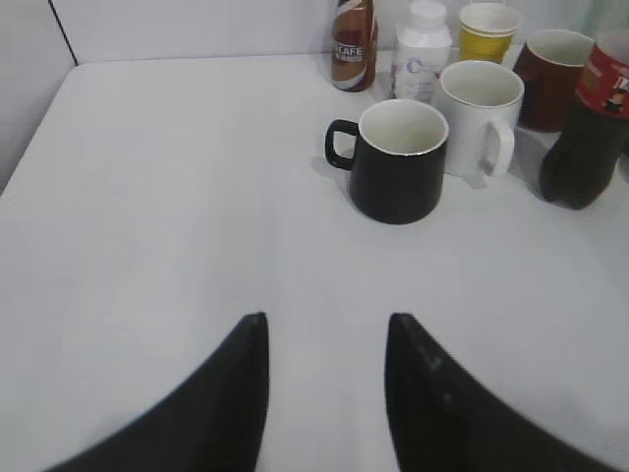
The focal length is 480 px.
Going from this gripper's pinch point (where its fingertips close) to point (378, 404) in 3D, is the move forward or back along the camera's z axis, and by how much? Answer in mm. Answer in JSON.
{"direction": "forward", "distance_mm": 222}

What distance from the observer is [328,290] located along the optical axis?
0.408 m

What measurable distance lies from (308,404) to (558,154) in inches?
12.47

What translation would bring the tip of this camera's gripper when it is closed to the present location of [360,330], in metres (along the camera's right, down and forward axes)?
(0.033, 0.052, 0.262)

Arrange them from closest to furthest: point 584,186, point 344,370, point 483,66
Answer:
point 344,370, point 584,186, point 483,66

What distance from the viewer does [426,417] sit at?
82 mm

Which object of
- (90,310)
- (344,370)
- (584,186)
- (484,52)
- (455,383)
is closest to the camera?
(455,383)

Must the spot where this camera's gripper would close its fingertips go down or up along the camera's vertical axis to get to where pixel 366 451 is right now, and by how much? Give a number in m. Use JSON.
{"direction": "down", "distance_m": 0.118}

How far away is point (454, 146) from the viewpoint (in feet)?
1.588

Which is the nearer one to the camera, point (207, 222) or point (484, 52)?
point (207, 222)

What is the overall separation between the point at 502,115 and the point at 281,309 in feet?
0.885

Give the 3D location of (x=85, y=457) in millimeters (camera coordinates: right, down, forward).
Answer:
(-30, 31, 63)

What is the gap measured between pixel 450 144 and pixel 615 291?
0.639 feet

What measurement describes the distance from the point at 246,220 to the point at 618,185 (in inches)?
14.74

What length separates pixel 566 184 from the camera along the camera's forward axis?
452 millimetres

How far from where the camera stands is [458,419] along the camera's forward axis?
0.242ft

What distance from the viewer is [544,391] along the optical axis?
0.347 metres

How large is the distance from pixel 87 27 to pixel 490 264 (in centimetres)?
57.6

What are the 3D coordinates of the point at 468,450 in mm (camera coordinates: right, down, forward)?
(21, 31, 65)

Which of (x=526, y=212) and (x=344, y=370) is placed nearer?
(x=344, y=370)

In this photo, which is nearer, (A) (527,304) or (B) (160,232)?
(A) (527,304)

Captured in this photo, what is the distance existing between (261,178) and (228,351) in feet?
1.371

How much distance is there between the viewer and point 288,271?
0.422m

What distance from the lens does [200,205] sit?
18.87 inches

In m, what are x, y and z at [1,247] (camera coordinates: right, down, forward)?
(-0.285, 0.025, 0.445)

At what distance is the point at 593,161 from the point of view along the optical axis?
1.405 feet

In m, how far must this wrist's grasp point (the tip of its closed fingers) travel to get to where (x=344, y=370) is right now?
0.252
